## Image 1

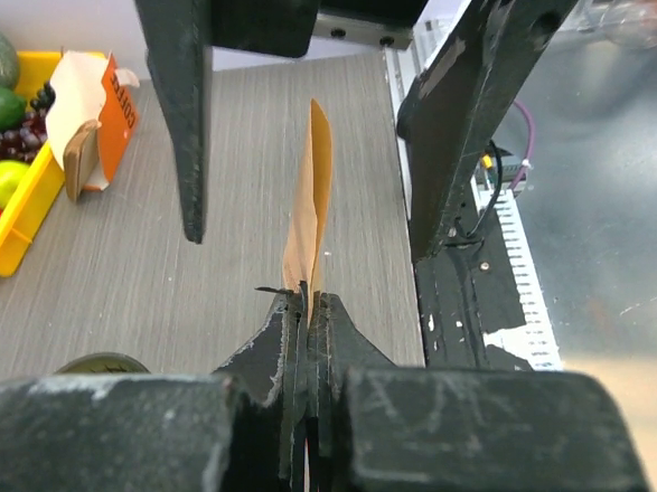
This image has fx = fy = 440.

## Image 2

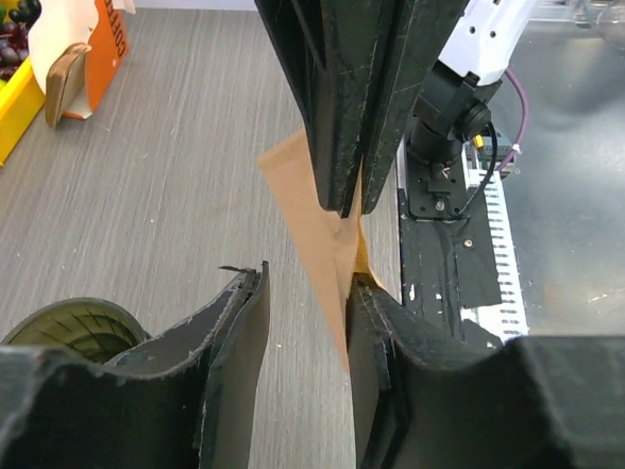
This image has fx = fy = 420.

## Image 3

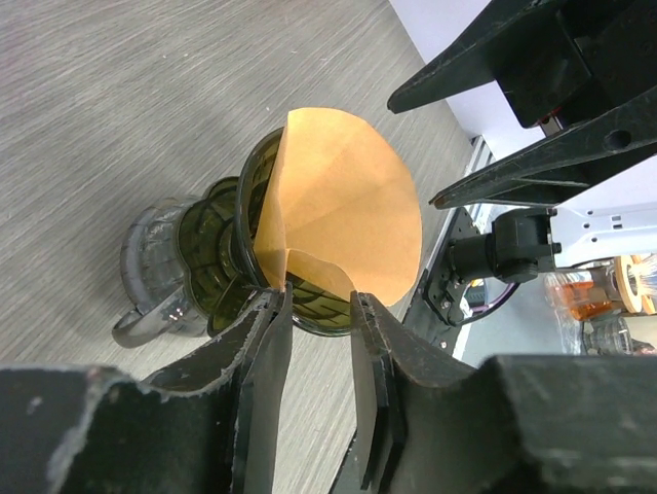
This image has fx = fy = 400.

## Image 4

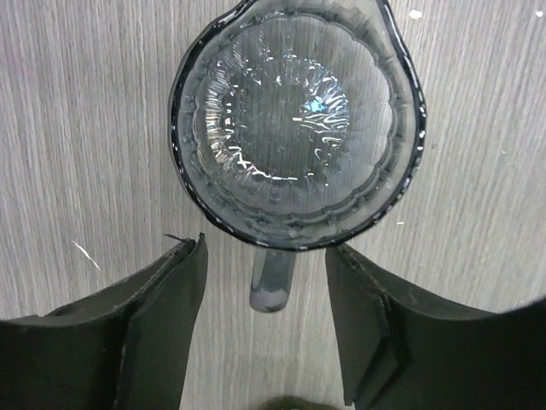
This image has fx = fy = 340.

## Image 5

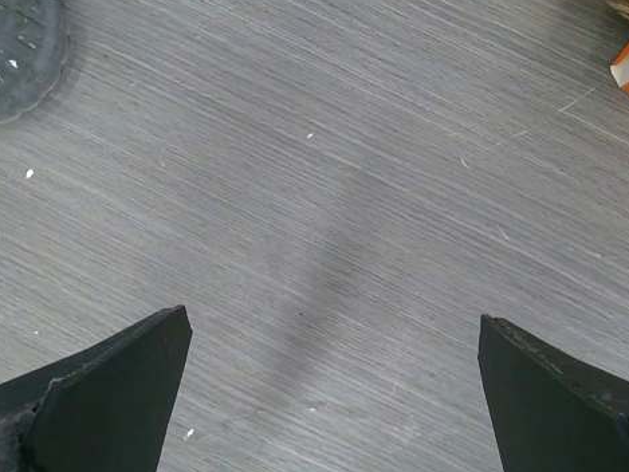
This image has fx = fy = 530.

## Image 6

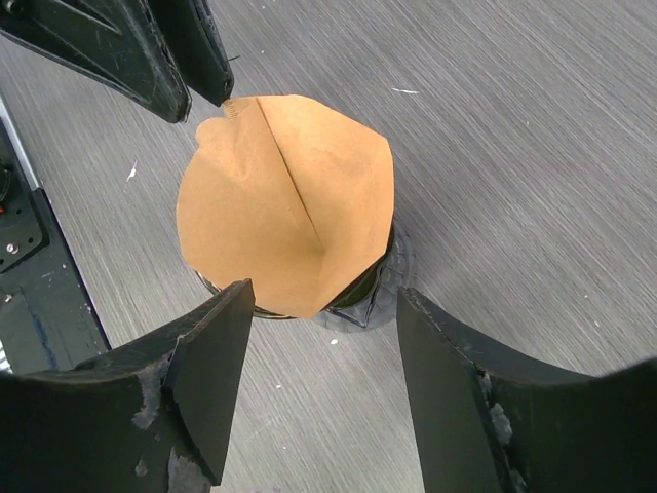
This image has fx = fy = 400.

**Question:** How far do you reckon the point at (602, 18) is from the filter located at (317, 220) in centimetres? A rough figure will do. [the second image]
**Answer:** 73

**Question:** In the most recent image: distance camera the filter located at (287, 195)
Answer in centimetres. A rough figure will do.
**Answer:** 19

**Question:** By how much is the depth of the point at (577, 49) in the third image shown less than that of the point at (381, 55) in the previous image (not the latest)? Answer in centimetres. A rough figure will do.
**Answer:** 13

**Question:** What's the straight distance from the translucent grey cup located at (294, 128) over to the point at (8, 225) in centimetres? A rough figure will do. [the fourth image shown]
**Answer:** 19

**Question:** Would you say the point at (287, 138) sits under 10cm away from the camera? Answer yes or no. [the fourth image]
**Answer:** no

